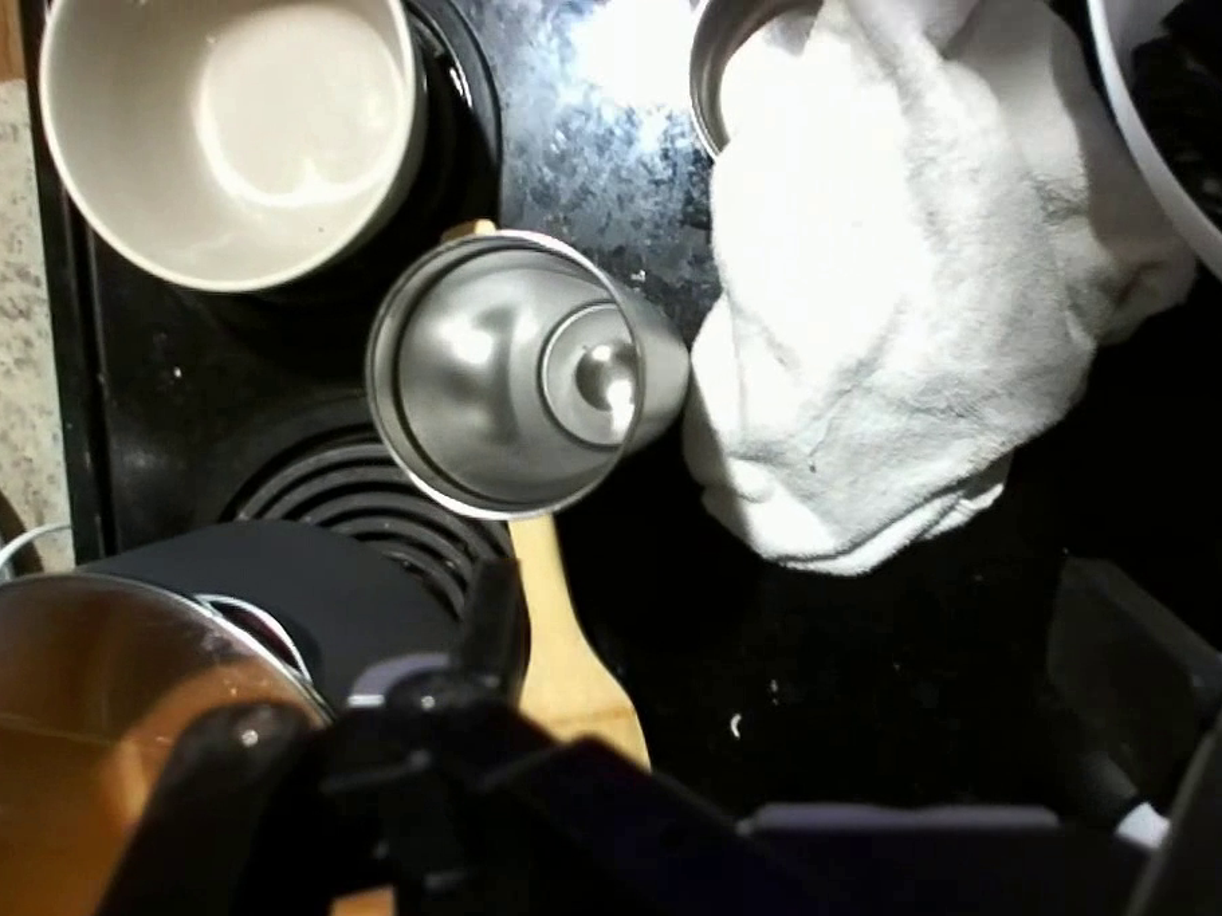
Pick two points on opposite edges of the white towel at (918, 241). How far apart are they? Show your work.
Actual span: about 21.3 cm
Endpoints: (699, 478), (1083, 64)
Span in the image = sqrt((1083 - 699)^2 + (478 - 64)^2) = 565 px
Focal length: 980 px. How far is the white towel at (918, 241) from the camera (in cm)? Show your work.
Distance = focal length * actual span / span in the image = 980 * 21.3 / 565 = 36.9 cm
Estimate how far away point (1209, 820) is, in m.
0.087
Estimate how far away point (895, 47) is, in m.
0.352
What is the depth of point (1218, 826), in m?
0.086
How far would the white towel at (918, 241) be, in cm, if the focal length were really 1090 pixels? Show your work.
Distance = focal length * actual span / span in the image = 1090 * 21.3 / 565 = 41.1 cm
